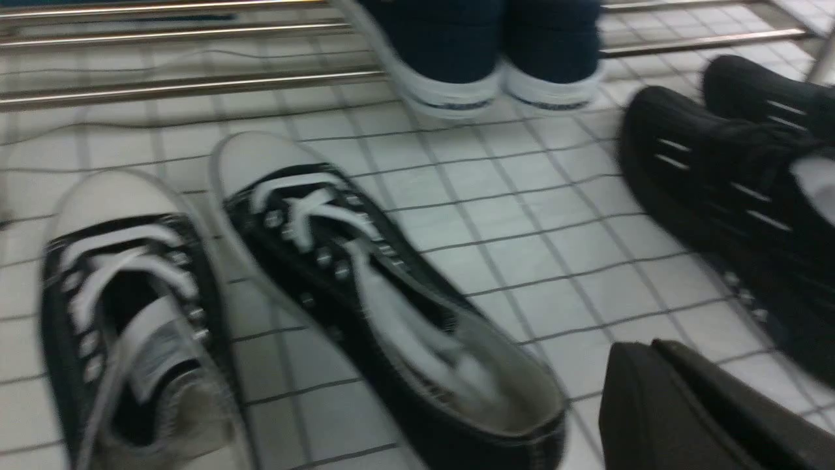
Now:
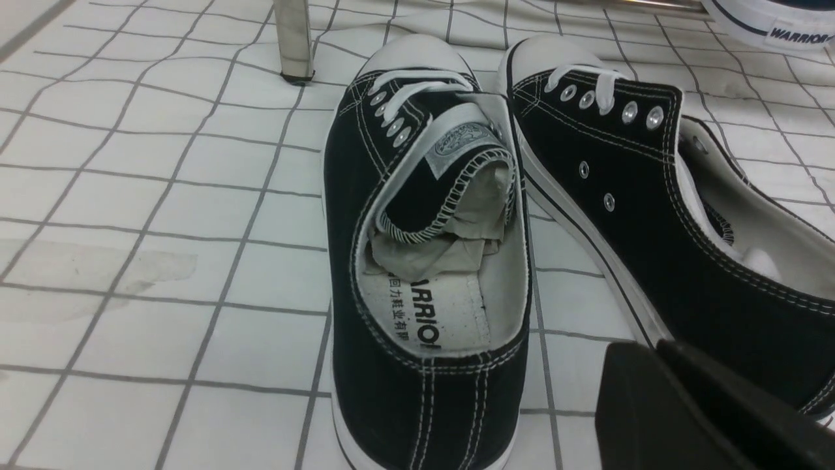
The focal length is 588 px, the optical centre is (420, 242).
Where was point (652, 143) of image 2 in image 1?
[348, 291]
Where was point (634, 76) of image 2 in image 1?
[354, 130]
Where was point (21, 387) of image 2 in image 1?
out of view
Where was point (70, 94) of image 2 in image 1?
out of view
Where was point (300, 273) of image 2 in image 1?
out of view
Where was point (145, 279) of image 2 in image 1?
out of view
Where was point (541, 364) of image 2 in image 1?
out of view
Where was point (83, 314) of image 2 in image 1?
out of view
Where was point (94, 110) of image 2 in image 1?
out of view
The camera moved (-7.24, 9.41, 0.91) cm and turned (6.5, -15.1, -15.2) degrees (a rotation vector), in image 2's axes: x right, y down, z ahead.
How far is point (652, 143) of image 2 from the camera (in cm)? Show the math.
In image 1: (348, 291)
Lens distortion: small
Corrected for the turn = (348, 291) rotated by (-6.5, 15.1, 15.2) degrees = (483, 358)
Parallax in y = 358 - 143 = 215 px
Pixels from centre = 358 - 242 = 116 px
Depth = (focal length * move down - pixels from centre * move ahead) / parallax = (588 * 9.41 - 116 * 0.91) / 215 = (5533.08 - 105.56) / 215 = 5427.52 / 215 = 25.2 cm
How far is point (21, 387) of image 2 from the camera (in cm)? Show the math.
In image 1: out of view, so can't triangulate
Depth by eye ≈ 22.2 cm
